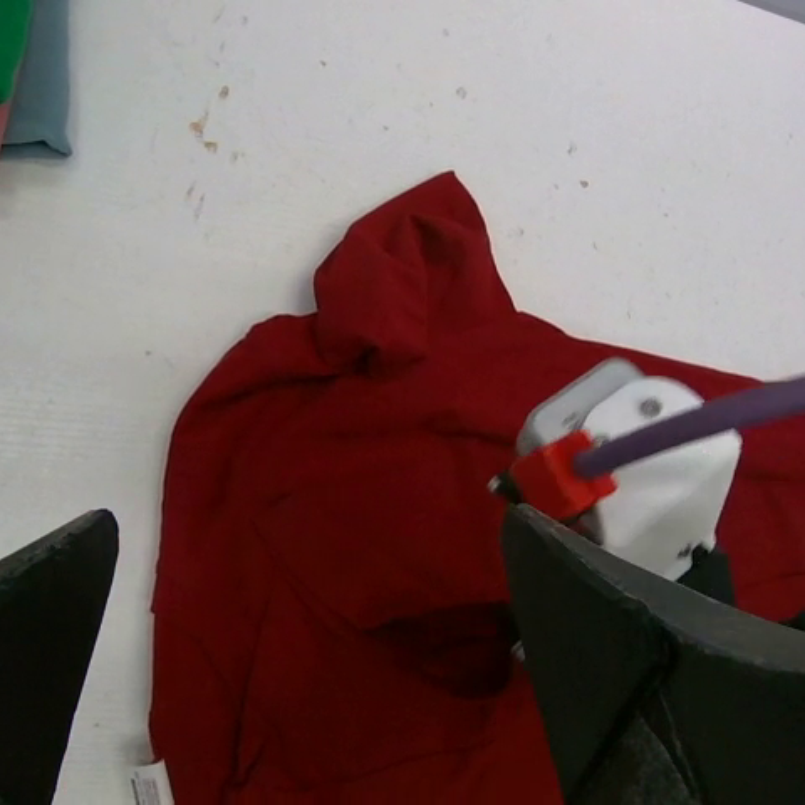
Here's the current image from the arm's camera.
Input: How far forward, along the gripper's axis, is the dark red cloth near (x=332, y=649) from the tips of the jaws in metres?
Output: roughly 0.054 metres
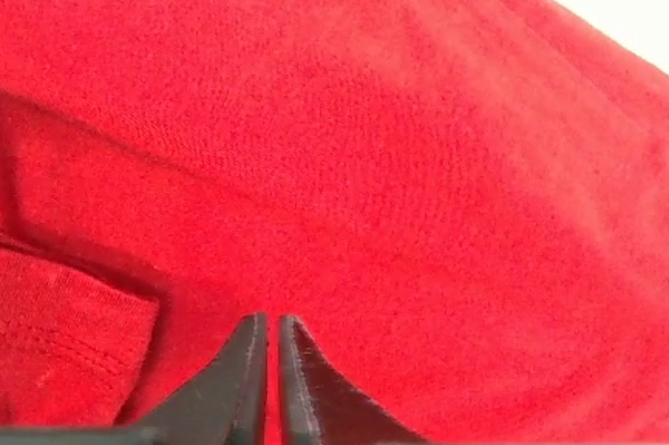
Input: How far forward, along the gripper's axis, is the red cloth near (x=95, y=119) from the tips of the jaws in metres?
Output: roughly 0.030 metres
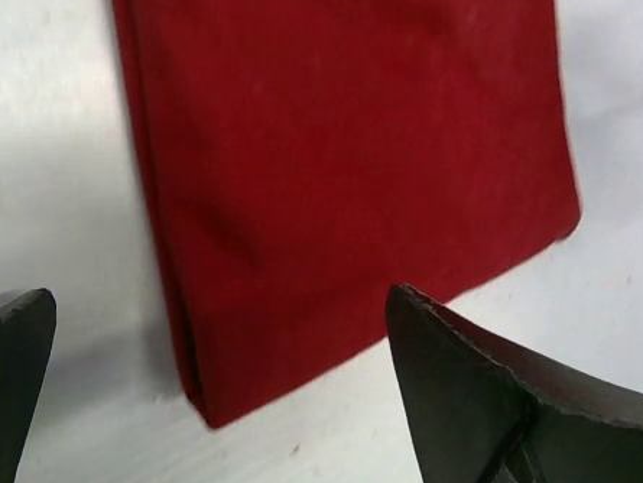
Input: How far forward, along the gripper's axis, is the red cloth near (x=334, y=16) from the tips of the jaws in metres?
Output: roughly 0.106 metres
